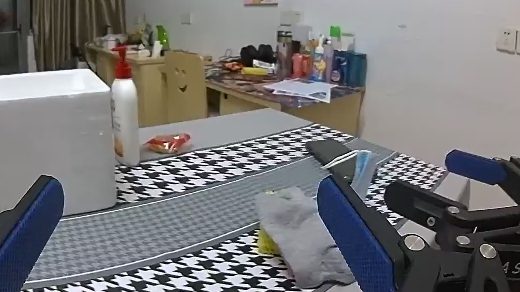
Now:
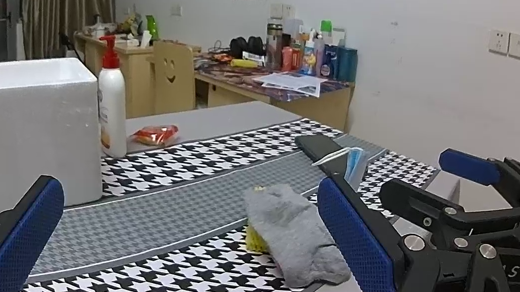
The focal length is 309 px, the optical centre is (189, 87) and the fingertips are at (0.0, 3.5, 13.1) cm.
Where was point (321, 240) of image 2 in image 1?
[330, 241]
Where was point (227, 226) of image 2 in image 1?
[239, 230]
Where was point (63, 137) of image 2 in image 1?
[77, 145]
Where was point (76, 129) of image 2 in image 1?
[90, 137]
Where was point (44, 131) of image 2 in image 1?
[59, 140]
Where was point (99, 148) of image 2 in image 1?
[112, 157]
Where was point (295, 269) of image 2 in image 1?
[306, 270]
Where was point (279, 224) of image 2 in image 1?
[290, 227]
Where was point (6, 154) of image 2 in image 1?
[22, 163]
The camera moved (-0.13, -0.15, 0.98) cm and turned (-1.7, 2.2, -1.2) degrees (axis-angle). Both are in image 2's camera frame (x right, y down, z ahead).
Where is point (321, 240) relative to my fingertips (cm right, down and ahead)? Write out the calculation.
In image 1: (330, 241)
Lens distortion: too large to triangulate
Depth by eye ≈ 24.6 cm
Right of the camera ≈ 12.4 cm
Down from the camera ≈ 14.4 cm
Offset = (right, down, depth) − fingertips = (12.4, 14.4, 24.6) − (0.0, 3.5, 13.1) = (12.4, 10.9, 11.5) cm
Between the fingers? no
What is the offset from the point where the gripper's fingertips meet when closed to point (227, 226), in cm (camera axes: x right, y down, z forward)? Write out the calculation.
In image 1: (239, 230)
Lens distortion: too large to triangulate
Depth by eye ≈ 33.4 cm
Right of the camera ≈ 4.4 cm
Down from the camera ≈ 16.3 cm
Offset = (right, down, depth) − fingertips = (4.4, 16.3, 33.4) − (0.0, 3.5, 13.1) = (4.4, 12.8, 20.3) cm
Between the fingers? no
